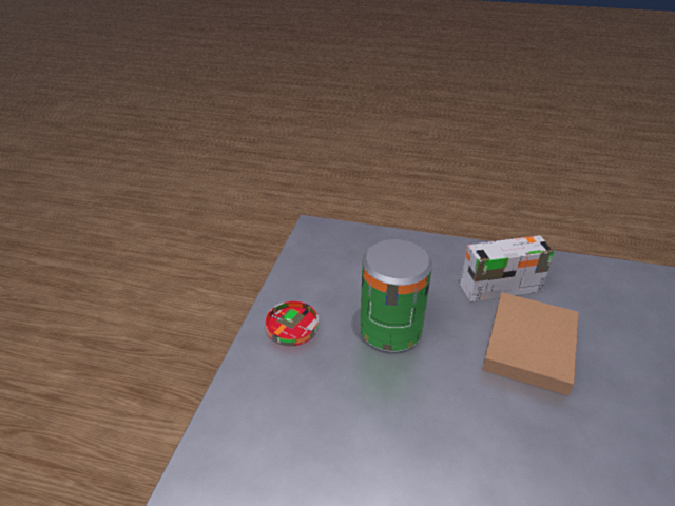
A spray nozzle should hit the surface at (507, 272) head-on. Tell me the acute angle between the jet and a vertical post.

90°.

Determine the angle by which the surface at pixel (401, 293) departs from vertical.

0°.

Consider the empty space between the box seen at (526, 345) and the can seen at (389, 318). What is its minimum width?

7.4 centimeters.

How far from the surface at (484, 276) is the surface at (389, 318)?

15.1 centimeters.

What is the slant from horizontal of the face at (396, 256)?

0°.

